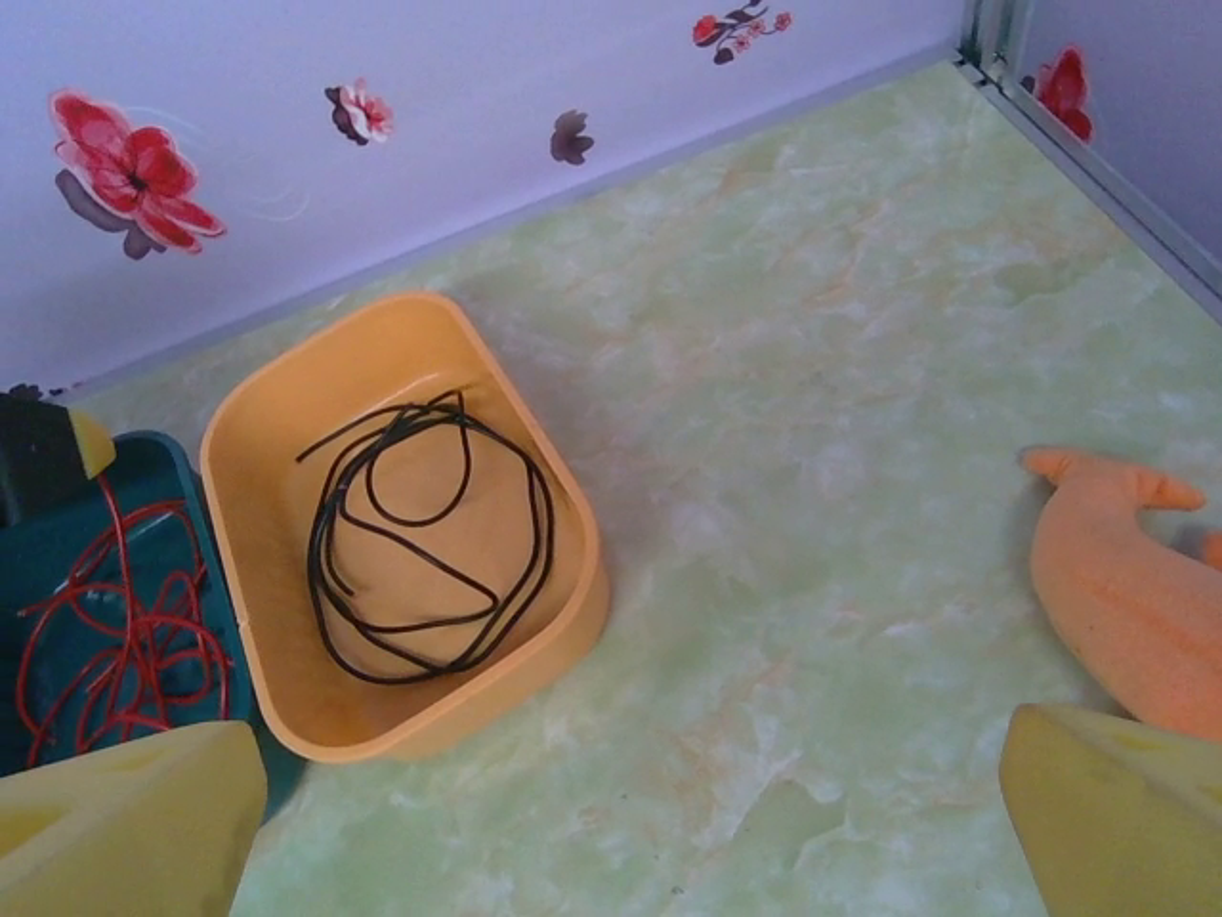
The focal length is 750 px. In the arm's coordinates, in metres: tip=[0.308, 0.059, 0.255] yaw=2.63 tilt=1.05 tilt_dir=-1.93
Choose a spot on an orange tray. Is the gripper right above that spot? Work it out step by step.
Orange tray: at (239, 554)
Spot straight below the gripper: (795, 887)
Error right in the image ≈ -0.244 m
Error up in the image ≈ 0.146 m
Image right, in the arm's axes = (cos(yaw), sin(yaw)) = (cos(2.63), sin(2.63)) = (-0.872, 0.490)
Image up, in the arm's axes = (-sin(yaw), cos(yaw)) = (-0.490, -0.872)
Move = error right · image right + error up · image up = -0.244 · (-0.872, 0.490) + 0.146 · (-0.490, -0.872) = (0.141, -0.247) m
New position = tip + move = (0.308, 0.059) + (0.141, -0.247) = (0.449, -0.188) m
Distance to move = √(0.141² + (-0.247)²) = 0.284 m
Lined up (within 0.02 m)? 0.284 ≥ 0.02, so no
